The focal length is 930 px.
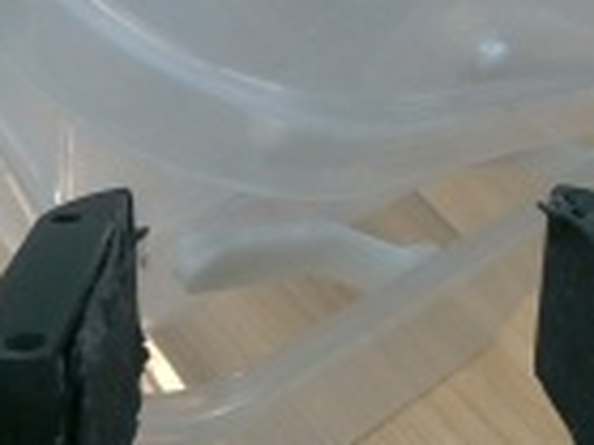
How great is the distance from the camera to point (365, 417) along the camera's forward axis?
25.4 centimetres

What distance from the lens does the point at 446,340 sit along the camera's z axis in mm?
259

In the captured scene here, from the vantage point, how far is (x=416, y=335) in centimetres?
24.0

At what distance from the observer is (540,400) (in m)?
0.29

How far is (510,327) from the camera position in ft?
0.99

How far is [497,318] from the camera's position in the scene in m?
0.28

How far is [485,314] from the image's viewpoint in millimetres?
267

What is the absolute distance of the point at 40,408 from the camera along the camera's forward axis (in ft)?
0.23
